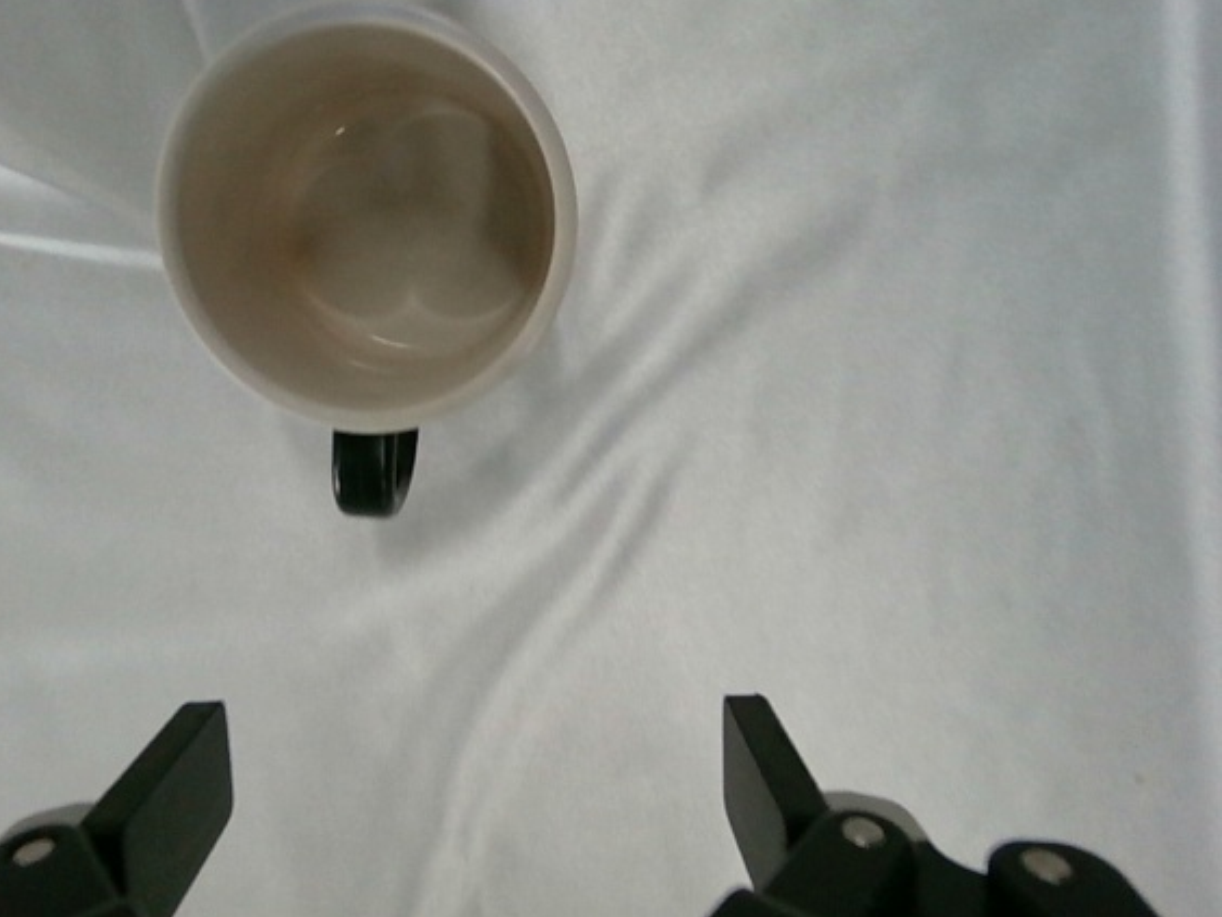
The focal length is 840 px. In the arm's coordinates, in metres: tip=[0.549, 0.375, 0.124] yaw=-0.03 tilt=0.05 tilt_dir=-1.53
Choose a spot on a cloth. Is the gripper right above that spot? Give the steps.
Cloth: pixel (878, 315)
Going straight down, the gripper lands at: (496, 522)
Gap right in the image ~ 0.126 m
Gap up in the image ~ 0.068 m
Image right, in the arm's axes = (cos(yaw), sin(yaw)) = (cos(-0.03), sin(-0.03)) = (1.000, -0.030)
Image up, in the arm's axes = (-sin(yaw), cos(yaw)) = (0.030, 1.000)
Move = gap right * image right + gap up * image up = 0.126 * (1.000, -0.030) + 0.068 * (0.030, 1.000) = (0.128, 0.064) m
New position = tip + move = (0.549, 0.375) + (0.128, 0.064) = (0.677, 0.439) m
Distance to move = sqrt(0.128**2 + 0.064**2) = 0.143 m
Lined up (within 0.02 m)? 0.143 >= 0.02, so no
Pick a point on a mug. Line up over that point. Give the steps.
Mug: pixel (369, 207)
Going straight down, the gripper lands at: (496, 522)
Gap right in the image ~ -0.037 m
Gap up in the image ~ 0.104 m
Image right, in the arm's axes = (cos(yaw), sin(yaw)) = (cos(-0.03), sin(-0.03)) = (1.000, -0.030)
Image up, in the arm's axes = (-sin(yaw), cos(yaw)) = (0.030, 1.000)
Move = gap right * image right + gap up * image up = -0.037 * (1.000, -0.030) + 0.104 * (0.030, 1.000) = (-0.034, 0.105) m
New position = tip + move = (0.549, 0.375) + (-0.034, 0.105) = (0.515, 0.480) m
Distance to move = sqrt((-0.034)**2 + 0.105**2) = 0.110 m
Lined up before moving (within 0.02 m)? 0.110 >= 0.02, so no
